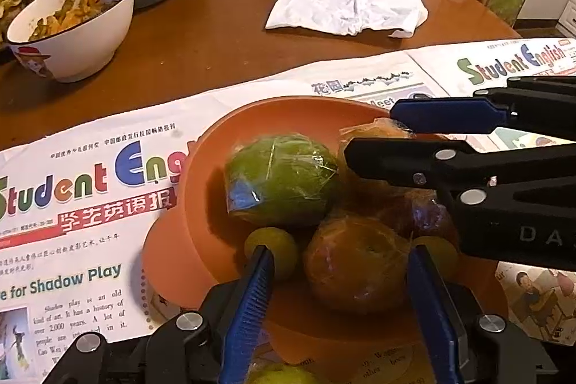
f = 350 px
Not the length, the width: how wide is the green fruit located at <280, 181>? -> 49 millimetres
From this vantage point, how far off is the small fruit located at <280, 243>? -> 144 millimetres
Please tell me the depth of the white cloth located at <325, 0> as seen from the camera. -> 341 millimetres
